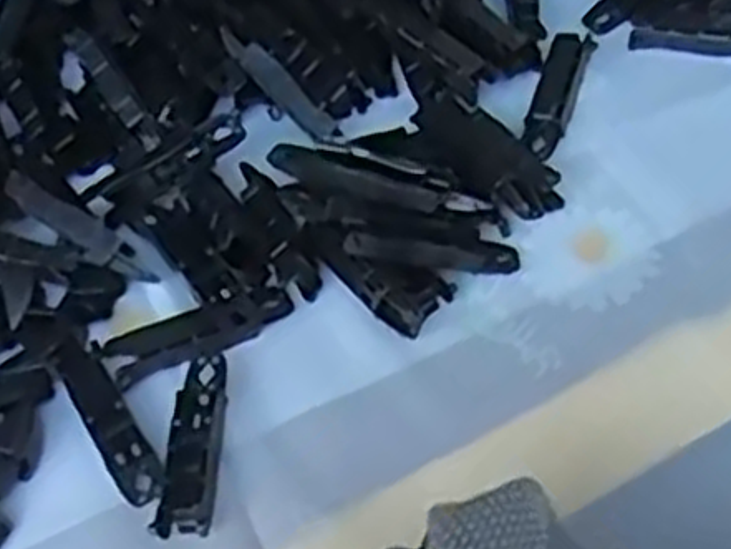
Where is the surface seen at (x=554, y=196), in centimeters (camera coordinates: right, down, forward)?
(7.1, -2.9, 42.8)

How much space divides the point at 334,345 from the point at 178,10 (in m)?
0.174

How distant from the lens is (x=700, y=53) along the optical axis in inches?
18.36

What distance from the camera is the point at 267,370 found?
1.306 ft

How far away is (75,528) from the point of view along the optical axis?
14.54 inches

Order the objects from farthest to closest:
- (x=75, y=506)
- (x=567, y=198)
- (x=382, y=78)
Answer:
(x=382, y=78) → (x=567, y=198) → (x=75, y=506)

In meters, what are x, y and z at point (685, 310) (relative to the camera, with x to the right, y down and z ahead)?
(0.112, 0.013, 0.394)

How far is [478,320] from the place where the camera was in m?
0.405

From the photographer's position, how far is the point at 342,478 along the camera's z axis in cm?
37.2

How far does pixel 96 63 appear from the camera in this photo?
1.550 feet

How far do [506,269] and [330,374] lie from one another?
75mm

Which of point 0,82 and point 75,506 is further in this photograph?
point 0,82

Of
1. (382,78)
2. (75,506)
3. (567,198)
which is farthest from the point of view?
(382,78)

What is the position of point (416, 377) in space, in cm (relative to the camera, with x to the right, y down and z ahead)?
(1.8, 3.5, 39.3)

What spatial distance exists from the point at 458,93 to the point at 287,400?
0.474ft

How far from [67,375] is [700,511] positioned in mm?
217

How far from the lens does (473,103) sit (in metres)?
0.454

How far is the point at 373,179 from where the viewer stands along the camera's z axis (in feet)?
1.309

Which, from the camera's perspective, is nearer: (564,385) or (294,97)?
(564,385)

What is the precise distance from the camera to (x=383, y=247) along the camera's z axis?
40.3cm

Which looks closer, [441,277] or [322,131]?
[441,277]

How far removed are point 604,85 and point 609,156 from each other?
0.036 meters

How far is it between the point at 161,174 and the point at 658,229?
188 mm
